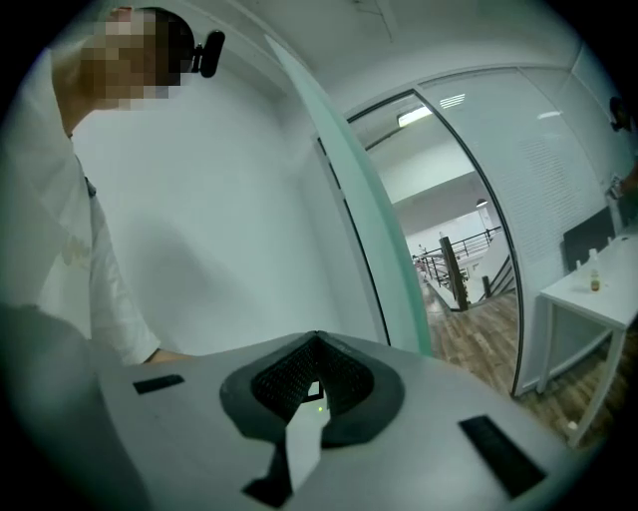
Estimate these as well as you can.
Input: How far from the camera would you say pixel 339,270 is?
Output: 96.7 centimeters.
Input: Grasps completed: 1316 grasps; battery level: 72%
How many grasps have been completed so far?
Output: 1316 grasps have been completed so far.
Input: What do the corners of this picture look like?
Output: They are dark, as the wide, fisheye-like view fades to black there.
Input: Find the depth of the spot near 454,255.
Output: 176.6 centimeters.
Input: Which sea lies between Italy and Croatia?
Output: The Adriatic Sea lies between Italy and Croatia.
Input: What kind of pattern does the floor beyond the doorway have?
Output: Wood-grain planks
Input: Please tell me the depth of pixel 385,334 as seen from the camera.
Output: 82.0 centimeters.
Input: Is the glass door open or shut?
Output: The glass door is standing open.
Input: depth from camera for pixel 450,248
Output: 179.4 centimeters.
